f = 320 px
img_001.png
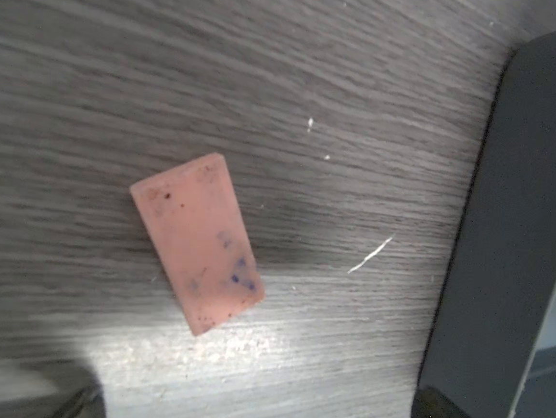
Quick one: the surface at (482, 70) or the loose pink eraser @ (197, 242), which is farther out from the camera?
surface at (482, 70)
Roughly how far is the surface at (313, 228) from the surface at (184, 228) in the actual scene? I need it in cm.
4.9
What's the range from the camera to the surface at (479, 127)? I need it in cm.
14.7
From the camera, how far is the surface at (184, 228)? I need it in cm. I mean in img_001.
8.3
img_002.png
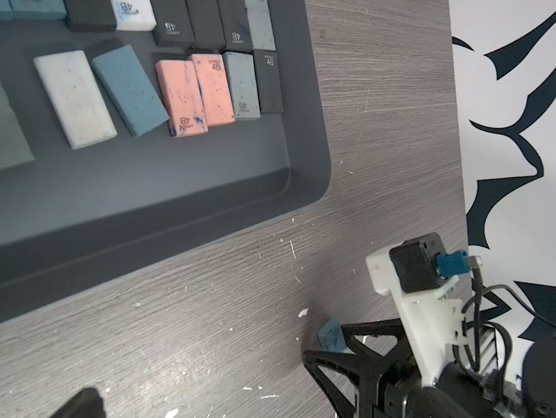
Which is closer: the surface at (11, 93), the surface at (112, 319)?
surface at (11, 93)
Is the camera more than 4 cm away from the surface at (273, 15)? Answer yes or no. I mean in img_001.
yes
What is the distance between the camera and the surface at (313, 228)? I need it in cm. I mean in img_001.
11.6
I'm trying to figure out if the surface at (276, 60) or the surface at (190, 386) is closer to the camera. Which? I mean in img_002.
surface at (190, 386)
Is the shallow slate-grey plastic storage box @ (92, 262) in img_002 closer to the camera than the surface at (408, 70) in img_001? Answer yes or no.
no
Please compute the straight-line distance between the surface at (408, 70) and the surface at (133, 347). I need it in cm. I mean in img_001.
12.7
